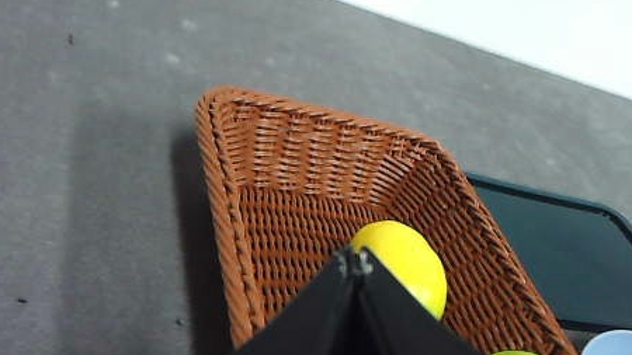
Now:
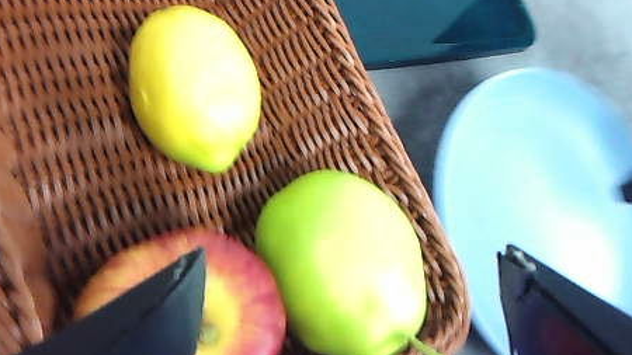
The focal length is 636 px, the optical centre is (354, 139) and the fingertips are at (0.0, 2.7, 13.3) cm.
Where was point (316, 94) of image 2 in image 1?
[492, 311]
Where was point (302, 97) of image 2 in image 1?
[480, 313]
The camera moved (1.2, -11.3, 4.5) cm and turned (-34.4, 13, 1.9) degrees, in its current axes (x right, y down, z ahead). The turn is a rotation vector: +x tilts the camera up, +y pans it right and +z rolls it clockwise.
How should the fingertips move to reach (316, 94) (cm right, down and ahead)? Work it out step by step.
Same point in image 1: (492, 311)
Lens distortion: small
Corrected for the turn = (492, 311) rotated by (34.4, -13, -1.9) degrees = (342, -87)
Shift in y = -87 - 94 = -181 px
Pixels from centre = -87 - 139 = -226 px
Depth = (focal length * move down - pixels from centre * move ahead) / shift = (636 * (-11.3) - (-226) * 4.5) / (-181) = (-7186.8 - (-1017)) / (-181) = -6169.8 / (-181) = 34.1 cm
Right of the camera = (x - centre x) * depth / focal length = (316 - 354) * 34.1 / 636 = -2.0 cm
Down from the camera = (y - centre y) * depth / focal length = (94 - 139) * 34.1 / 636 = -2.4 cm
Offset = (right, down, depth) - fingertips = (-2.0, -2.4, 34.1) - (0.0, 2.7, 13.3) = (-2.0, -5.1, 20.8) cm
If I closed now, would that point be between the fingertips? no
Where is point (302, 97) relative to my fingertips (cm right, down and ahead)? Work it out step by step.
Same point in image 1: (480, 313)
Lens distortion: small
Corrected for the turn = (480, 313) rotated by (34.4, -13, -1.9) degrees = (330, -84)
Shift in y = -84 - 97 = -181 px
Pixels from centre = -84 - 139 = -223 px
Depth = (focal length * move down - pixels from centre * move ahead) / shift = (636 * (-11.3) - (-223) * 4.5) / (-181) = (-7186.8 - (-1003.5)) / (-181) = -6183.3 / (-181) = 34.2 cm
Right of the camera = (x - centre x) * depth / focal length = (302 - 354) * 34.2 / 636 = -2.8 cm
Down from the camera = (y - centre y) * depth / focal length = (97 - 139) * 34.2 / 636 = -2.3 cm
Offset = (right, down, depth) - fingertips = (-2.8, -2.3, 34.2) - (0.0, 2.7, 13.3) = (-2.8, -5.0, 20.9) cm
If I closed now, would that point be between the fingertips? no
